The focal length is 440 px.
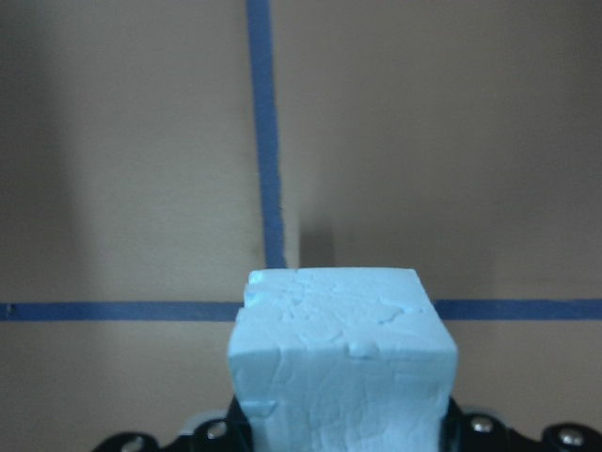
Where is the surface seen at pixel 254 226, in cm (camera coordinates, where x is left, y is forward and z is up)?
(2.2, 19.8, 0.0)

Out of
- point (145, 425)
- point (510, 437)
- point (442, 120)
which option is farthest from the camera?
point (145, 425)

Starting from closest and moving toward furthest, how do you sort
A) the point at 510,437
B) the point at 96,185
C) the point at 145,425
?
the point at 510,437, the point at 96,185, the point at 145,425

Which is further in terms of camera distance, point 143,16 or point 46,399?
point 46,399

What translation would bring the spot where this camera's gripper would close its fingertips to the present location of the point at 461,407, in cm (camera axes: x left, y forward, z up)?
(-6.1, 4.0, -2.5)

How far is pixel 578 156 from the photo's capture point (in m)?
0.176

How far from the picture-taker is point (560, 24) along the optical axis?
167 millimetres

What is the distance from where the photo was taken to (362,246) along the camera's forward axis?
0.637 ft

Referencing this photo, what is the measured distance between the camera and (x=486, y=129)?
0.178 meters

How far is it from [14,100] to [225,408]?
0.177 m

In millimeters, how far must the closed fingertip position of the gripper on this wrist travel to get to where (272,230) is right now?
72

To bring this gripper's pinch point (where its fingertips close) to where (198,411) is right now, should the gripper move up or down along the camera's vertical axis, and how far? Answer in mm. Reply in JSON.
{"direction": "down", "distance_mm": 36}

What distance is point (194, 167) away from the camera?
0.196m

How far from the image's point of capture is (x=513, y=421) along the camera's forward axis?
0.203m

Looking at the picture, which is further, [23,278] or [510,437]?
[23,278]

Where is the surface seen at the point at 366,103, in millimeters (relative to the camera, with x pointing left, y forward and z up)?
(-26, 181, 51)

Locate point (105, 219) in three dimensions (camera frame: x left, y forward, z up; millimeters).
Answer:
(93, 207, 3)

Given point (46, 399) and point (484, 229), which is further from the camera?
point (46, 399)

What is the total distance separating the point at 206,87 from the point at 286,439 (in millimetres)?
142

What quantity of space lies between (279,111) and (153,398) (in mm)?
157

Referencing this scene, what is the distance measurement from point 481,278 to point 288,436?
11.8 centimetres

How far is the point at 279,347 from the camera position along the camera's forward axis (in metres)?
0.117

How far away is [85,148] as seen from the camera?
0.200 meters

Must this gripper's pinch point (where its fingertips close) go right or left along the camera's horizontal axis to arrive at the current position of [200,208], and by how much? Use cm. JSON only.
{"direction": "left", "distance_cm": 5.8}

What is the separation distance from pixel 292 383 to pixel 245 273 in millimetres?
90

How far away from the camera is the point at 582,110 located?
172 mm

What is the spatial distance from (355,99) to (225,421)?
0.131 m
